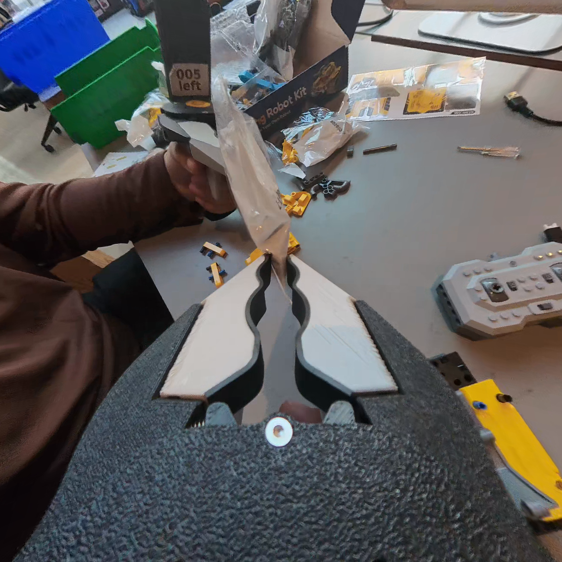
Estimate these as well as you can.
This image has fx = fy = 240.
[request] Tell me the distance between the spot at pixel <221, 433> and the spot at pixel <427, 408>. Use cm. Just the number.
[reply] 5.1
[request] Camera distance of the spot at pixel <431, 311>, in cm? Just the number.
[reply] 22.7
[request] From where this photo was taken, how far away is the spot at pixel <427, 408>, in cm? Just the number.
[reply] 6.0
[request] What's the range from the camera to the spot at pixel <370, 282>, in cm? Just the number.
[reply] 25.6
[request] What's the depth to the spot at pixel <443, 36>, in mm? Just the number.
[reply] 393
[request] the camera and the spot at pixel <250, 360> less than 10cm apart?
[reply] Yes.
